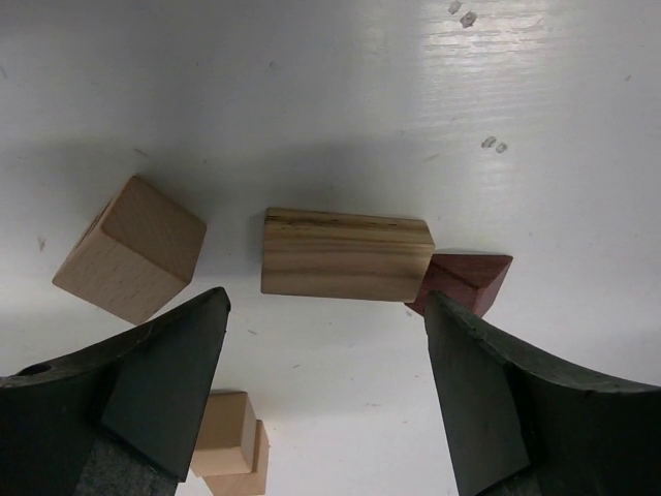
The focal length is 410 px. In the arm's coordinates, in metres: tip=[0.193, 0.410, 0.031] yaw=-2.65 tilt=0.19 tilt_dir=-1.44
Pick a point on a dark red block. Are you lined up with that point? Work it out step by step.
Dark red block: pixel (471, 279)
Where the gripper would land: (324, 290)
Gap right in the picture ≈ 0.057 m
Gap up in the picture ≈ 0.000 m
Picture right, in the arm's axes = (cos(yaw), sin(yaw)) = (cos(-2.65), sin(-2.65)) = (-0.882, -0.472)
Picture up, in the arm's axes = (-sin(yaw), cos(yaw)) = (0.472, -0.882)
Move = gap right × picture right + gap up × picture up = 0.057 × (-0.882, -0.472) + 0.000 × (0.472, -0.882) = (-0.050, -0.027) m
Goal = tip + move = (0.193, 0.410) + (-0.050, -0.027) = (0.143, 0.383) m
Distance to move = √((-0.050)² + (-0.027)²) = 0.057 m
Lined up (within 0.02 m)? 0.057 ≥ 0.02, so no
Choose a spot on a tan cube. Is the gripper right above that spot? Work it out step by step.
Tan cube: pixel (134, 258)
Where the gripper would land: (324, 290)
Gap right in the picture ≈ -0.054 m
Gap up in the picture ≈ 0.033 m
Picture right, in the arm's axes = (cos(yaw), sin(yaw)) = (cos(-2.65), sin(-2.65)) = (-0.882, -0.472)
Picture up, in the arm's axes = (-sin(yaw), cos(yaw)) = (0.472, -0.882)
Move = gap right × picture right + gap up × picture up = -0.054 × (-0.882, -0.472) + 0.033 × (0.472, -0.882) = (0.063, -0.004) m
Goal = tip + move = (0.193, 0.410) + (0.063, -0.004) = (0.256, 0.406) m
Distance to move = √(0.063² + (-0.004)²) = 0.063 m
Lined up (within 0.02 m)? 0.063 ≥ 0.02, so no
